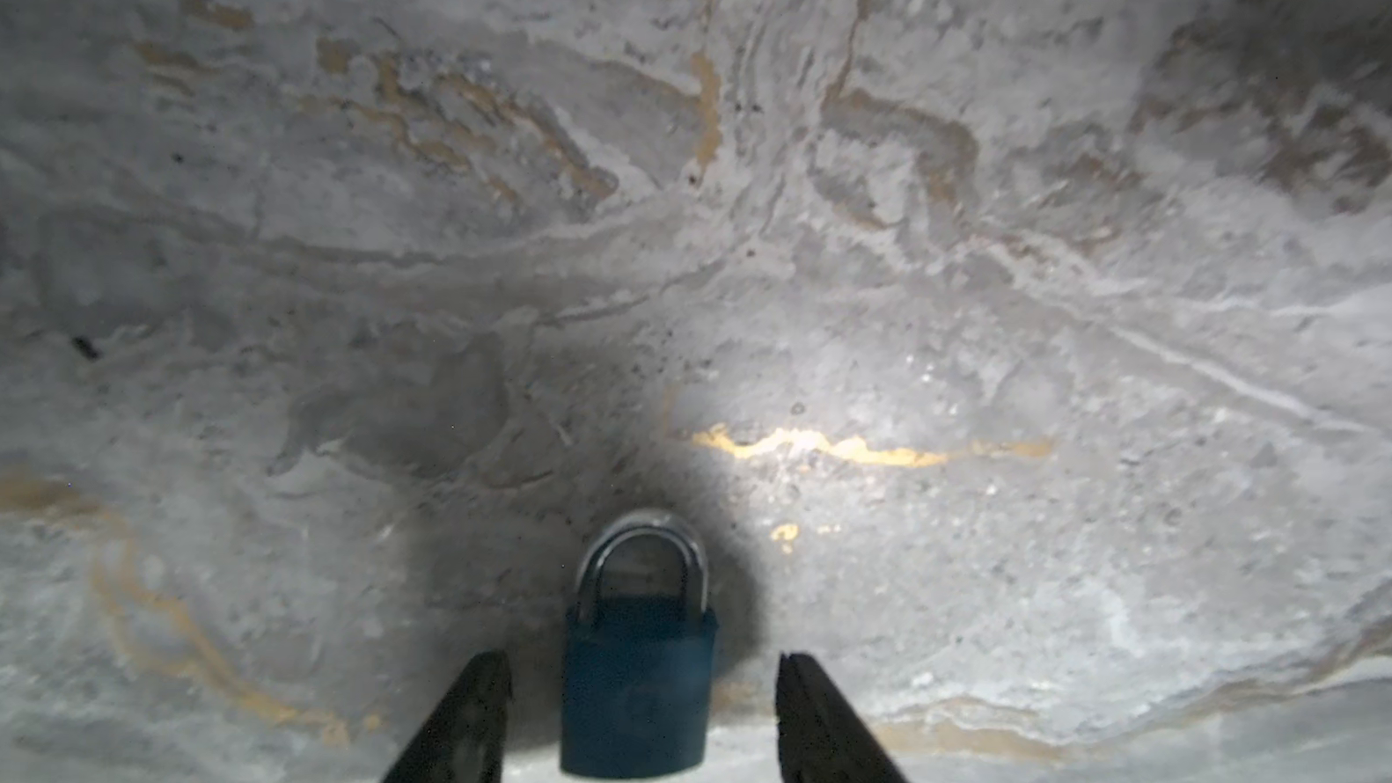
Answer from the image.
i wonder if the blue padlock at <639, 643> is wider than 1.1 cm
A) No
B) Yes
B) Yes
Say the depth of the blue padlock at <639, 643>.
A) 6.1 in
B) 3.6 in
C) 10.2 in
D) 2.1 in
B) 3.6 in
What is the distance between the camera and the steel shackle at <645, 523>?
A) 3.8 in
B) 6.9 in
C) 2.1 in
A) 3.8 in
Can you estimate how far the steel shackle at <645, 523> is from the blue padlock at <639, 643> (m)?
0.017 m.
